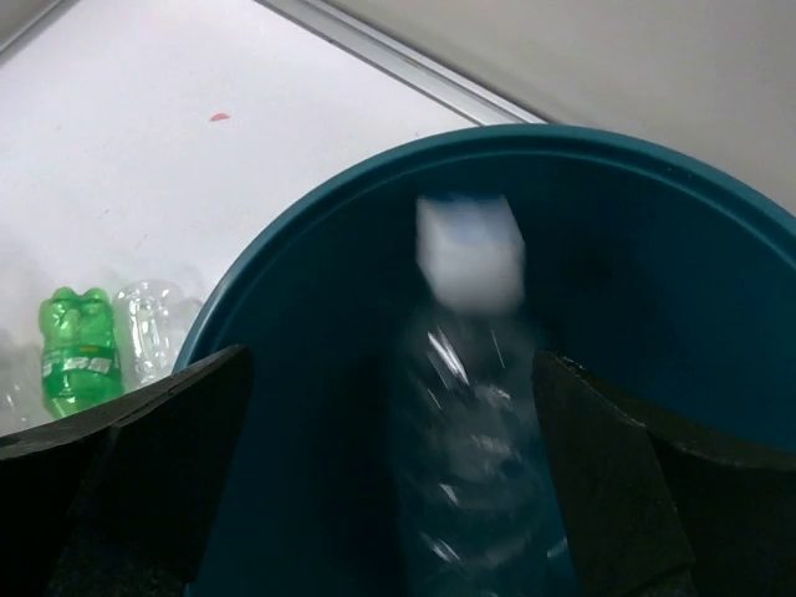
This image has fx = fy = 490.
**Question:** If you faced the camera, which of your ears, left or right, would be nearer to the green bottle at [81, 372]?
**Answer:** right

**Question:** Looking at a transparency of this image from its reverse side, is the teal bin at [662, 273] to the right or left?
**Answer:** left

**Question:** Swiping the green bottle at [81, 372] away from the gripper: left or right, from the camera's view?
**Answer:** left

